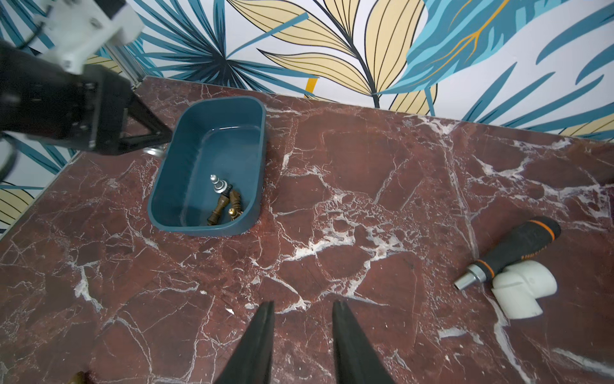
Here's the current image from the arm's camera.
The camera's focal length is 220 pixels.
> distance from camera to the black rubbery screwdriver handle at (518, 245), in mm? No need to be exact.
276
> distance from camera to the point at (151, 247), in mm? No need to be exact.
359
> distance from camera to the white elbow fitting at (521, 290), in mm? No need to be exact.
250
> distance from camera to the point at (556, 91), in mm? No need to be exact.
349
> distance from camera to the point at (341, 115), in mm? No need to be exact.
449
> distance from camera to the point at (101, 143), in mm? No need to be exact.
176
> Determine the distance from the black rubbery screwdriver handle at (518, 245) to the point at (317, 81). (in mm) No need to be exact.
422
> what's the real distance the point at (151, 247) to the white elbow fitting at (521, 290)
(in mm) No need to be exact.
518
